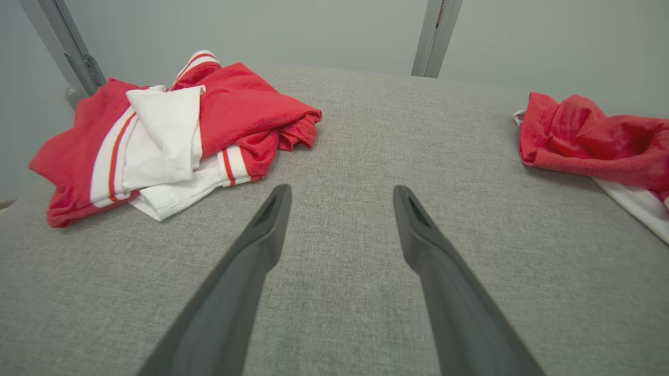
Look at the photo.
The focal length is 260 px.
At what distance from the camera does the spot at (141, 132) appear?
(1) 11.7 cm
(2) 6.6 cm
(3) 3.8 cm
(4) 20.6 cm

4

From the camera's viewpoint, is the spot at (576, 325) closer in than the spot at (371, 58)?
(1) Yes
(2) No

1

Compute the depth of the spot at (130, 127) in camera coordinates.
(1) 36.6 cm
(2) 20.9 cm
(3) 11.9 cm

2

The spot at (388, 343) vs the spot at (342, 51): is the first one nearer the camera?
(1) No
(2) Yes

2

